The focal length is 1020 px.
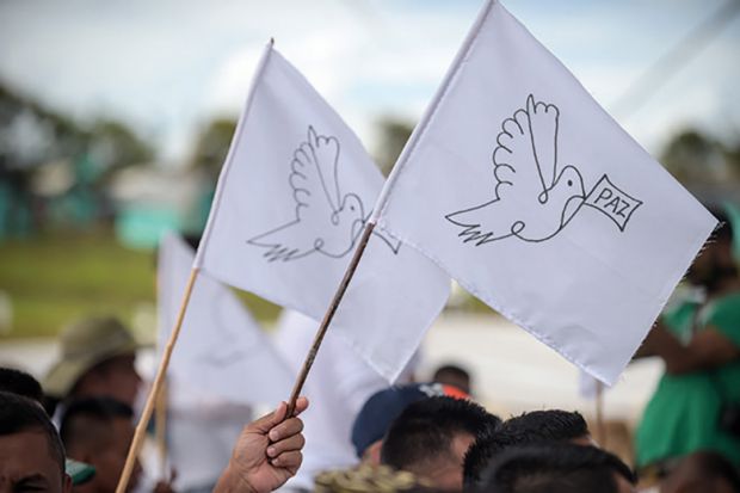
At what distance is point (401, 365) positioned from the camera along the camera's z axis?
3055 millimetres

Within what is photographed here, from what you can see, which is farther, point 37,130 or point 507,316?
point 37,130

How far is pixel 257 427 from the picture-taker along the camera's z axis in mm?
2357

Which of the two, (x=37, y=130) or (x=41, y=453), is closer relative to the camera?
(x=41, y=453)

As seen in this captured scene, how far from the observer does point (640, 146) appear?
2605 mm

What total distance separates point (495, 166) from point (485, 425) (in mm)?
685

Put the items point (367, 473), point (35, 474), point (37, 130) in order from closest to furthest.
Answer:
point (367, 473)
point (35, 474)
point (37, 130)

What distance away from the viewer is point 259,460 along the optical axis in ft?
7.73

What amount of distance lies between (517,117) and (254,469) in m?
1.08

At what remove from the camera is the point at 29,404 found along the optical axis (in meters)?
2.19

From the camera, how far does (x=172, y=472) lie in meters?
3.42

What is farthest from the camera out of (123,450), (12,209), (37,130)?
(37,130)

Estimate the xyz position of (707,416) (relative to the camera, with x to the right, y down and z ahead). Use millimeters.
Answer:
(1411, 709, 4273)

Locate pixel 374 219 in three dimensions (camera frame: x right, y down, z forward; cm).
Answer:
(1, -7, 246)

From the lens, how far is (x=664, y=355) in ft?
13.7

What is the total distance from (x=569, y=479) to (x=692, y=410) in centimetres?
290

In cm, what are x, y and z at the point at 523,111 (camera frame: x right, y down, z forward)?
(39, -34, 258)

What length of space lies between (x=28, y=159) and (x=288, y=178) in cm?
3078

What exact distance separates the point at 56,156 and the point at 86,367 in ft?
106

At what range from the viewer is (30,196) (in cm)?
2975

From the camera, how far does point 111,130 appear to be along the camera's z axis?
4119 centimetres

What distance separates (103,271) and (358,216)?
27.3m

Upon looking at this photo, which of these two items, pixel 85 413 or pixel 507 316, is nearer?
pixel 507 316
